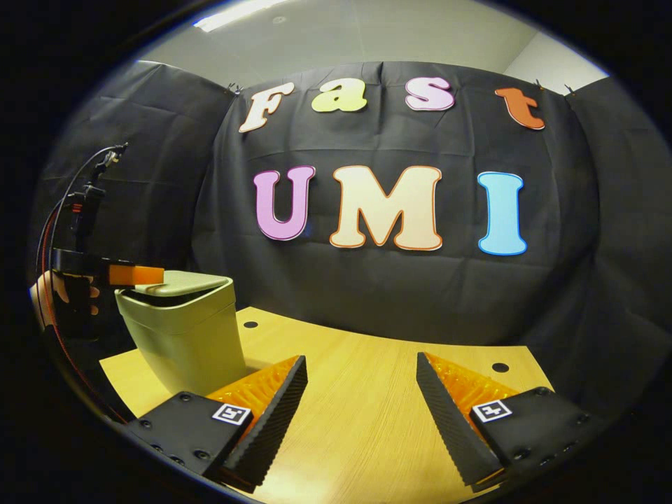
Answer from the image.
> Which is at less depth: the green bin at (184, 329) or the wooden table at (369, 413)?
green bin
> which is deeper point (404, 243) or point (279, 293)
point (279, 293)
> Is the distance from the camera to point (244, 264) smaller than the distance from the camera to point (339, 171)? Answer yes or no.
No
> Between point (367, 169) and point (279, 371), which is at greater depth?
point (367, 169)
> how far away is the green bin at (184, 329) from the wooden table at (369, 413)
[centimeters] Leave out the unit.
39.1
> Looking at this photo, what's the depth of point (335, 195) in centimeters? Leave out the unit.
78.5
